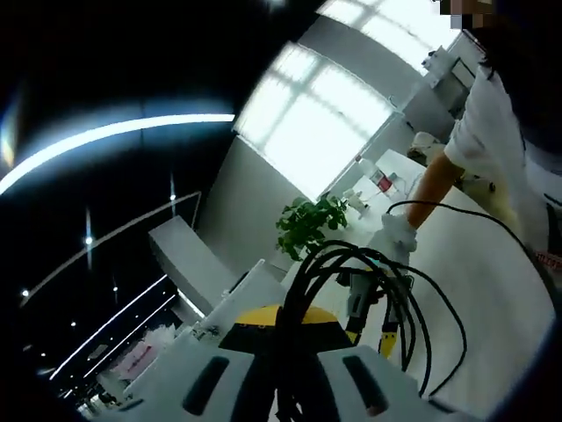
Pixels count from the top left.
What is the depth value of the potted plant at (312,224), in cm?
I'd estimate 96.0 centimetres.
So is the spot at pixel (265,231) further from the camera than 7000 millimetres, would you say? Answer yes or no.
No.
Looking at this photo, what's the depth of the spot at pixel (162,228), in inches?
Around 105.7 inches.
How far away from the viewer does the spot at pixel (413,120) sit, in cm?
About 124.6 centimetres.
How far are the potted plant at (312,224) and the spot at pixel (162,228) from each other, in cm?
Around 287.3 centimetres.
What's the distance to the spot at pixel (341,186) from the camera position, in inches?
99.0 inches from the camera.
